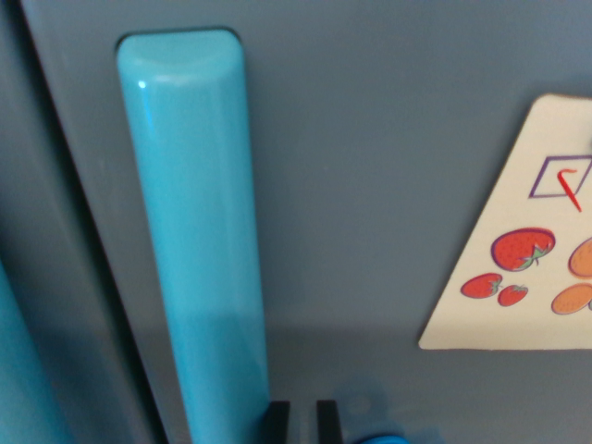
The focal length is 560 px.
Q: Quick one: depth of the surface at (x=264, y=48)?
(A) 4.5 cm (B) 3.1 cm (C) 9.9 cm (D) 6.7 cm
A: C
Q: Estimate the distance from the camera to the surface at (x=329, y=250).
(A) 27.6 cm (B) 12.8 cm
A: B
Q: What depth would a depth sensor at the camera report for the surface at (x=274, y=106)?
(A) 21.1 cm (B) 5.2 cm (C) 10.5 cm (D) 2.6 cm
A: C
Q: Which is the more distant of the surface at (x=499, y=14) and the surface at (x=308, y=425)?
(A) the surface at (x=499, y=14) (B) the surface at (x=308, y=425)
A: B
Q: The surface at (x=264, y=48) to the surface at (x=329, y=250), how far?
(A) 4.9 cm (B) 2.2 cm (C) 3.3 cm (D) 7.2 cm
A: A
Q: Camera-to-surface at (x=486, y=127) range?
(A) 47.1 cm (B) 5.7 cm (C) 11.5 cm (D) 23.2 cm
A: C
Q: Please report the distance between the lens and the surface at (x=44, y=163).
(A) 10.4 cm (B) 7.0 cm
A: A
